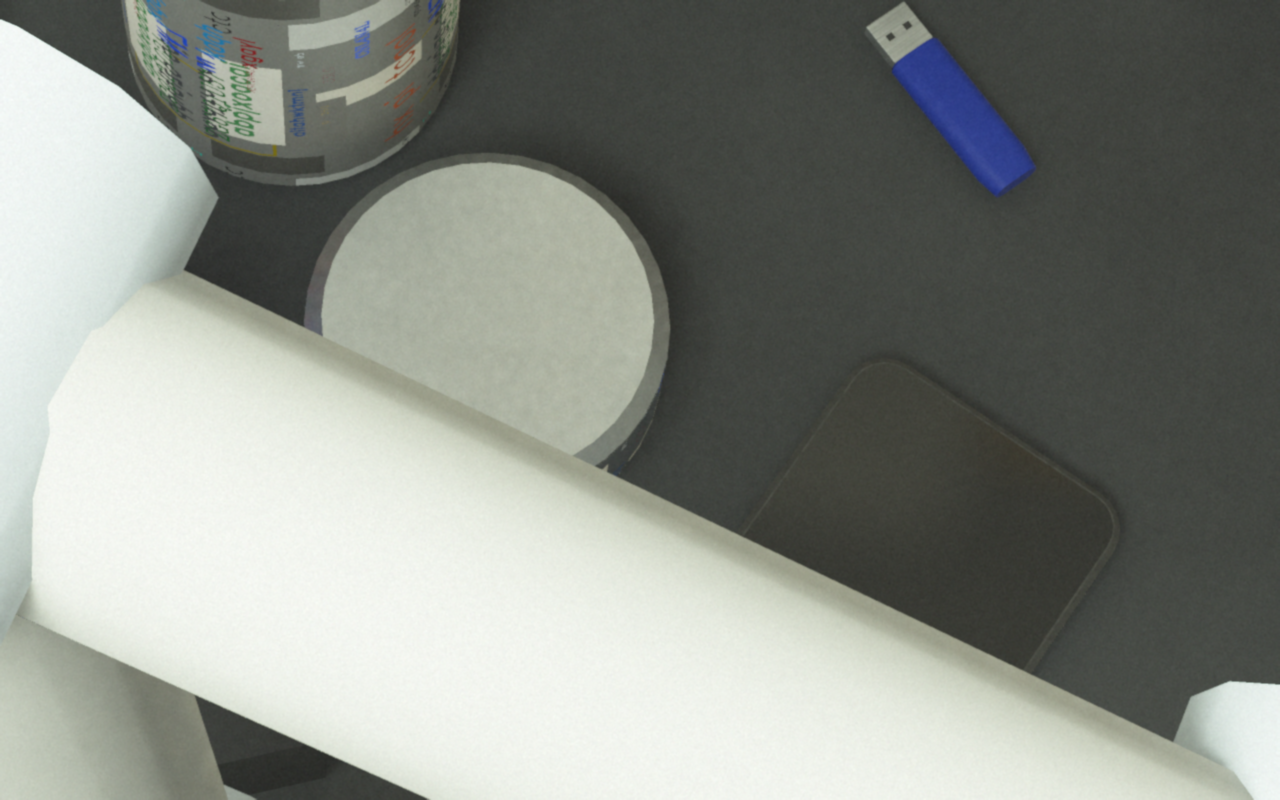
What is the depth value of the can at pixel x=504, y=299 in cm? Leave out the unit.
97.3

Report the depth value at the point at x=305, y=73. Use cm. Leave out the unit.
94.3

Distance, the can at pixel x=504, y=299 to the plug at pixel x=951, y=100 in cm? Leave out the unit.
12.9

